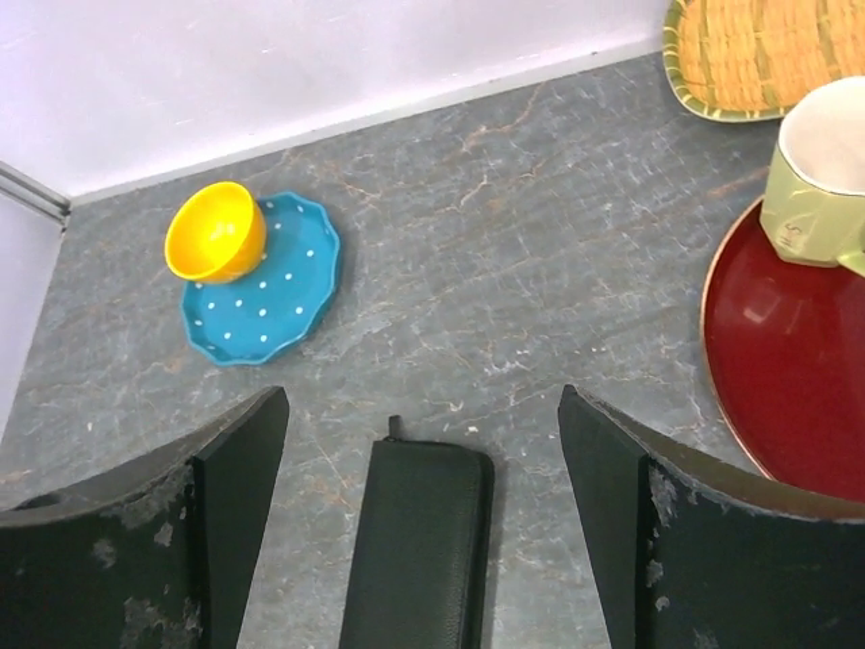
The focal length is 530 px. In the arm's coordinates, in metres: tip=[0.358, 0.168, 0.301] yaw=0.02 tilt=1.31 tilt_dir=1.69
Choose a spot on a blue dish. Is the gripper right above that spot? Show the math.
Blue dish: at (245, 321)
Spot straight below the gripper: (569, 499)
Error right in the image: about -0.308 m
Error up in the image: about 0.191 m
Image right, in the arm's axes = (cos(yaw), sin(yaw)) = (cos(0.02), sin(0.02)) = (1.000, 0.020)
Image up, in the arm's axes = (-sin(yaw), cos(yaw)) = (-0.020, 1.000)
Move = error right * image right + error up * image up = -0.308 * (1.000, 0.020) + 0.191 * (-0.020, 1.000) = (-0.312, 0.185) m
Goal = tip + move = (0.358, 0.168) + (-0.312, 0.185) = (0.046, 0.353) m
Length of the move = sqrt((-0.312)^2 + 0.185^2) = 0.363 m
Lined up (within 0.02 m)? 0.363 >= 0.02, so no
